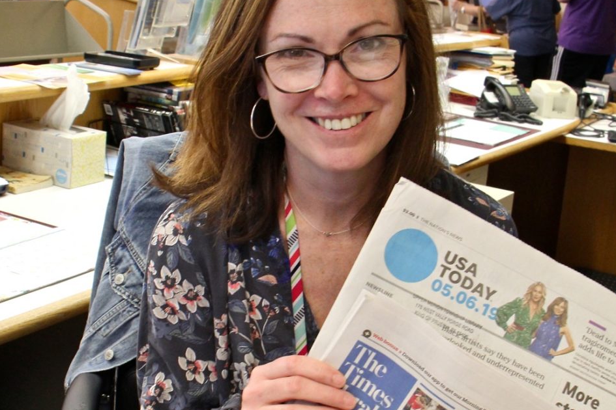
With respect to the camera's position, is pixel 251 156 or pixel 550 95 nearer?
pixel 251 156

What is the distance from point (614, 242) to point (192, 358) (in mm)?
3398

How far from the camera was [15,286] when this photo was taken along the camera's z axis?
1.61 metres

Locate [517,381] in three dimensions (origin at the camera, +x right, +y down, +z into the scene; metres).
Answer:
(0.19, 0.16, 0.83)

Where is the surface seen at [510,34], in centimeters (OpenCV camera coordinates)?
(130, -108, 597)

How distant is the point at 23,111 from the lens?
2439 millimetres

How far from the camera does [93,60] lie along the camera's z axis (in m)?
2.71

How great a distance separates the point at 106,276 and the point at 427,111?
1.70ft

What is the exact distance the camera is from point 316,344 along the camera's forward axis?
2.88 ft

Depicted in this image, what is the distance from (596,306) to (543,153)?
130 inches

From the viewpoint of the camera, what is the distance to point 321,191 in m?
1.19

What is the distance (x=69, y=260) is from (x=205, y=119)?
2.22 feet

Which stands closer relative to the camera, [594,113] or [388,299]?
[388,299]

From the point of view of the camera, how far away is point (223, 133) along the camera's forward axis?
120 cm

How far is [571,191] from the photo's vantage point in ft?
13.7

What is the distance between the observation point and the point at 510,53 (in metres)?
4.51

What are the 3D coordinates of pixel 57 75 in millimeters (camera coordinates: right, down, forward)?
(-646, -333, 2436)

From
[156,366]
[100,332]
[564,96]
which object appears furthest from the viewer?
[564,96]

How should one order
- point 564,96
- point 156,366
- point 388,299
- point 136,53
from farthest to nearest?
point 564,96
point 136,53
point 156,366
point 388,299

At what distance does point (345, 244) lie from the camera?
1.19 meters

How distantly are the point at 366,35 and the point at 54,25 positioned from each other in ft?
10.7

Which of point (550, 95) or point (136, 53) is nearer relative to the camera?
point (136, 53)

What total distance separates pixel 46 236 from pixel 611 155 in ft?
9.32
